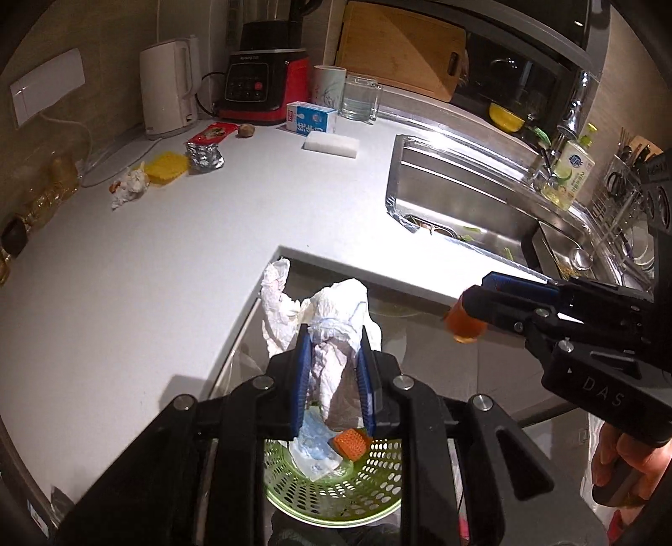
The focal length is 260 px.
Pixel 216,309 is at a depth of 8.8 in.
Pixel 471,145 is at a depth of 24.0 in.
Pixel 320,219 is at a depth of 12.6 in.
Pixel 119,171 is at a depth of 14.5 in.
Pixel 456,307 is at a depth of 5.4 in.
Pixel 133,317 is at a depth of 7.9 in.
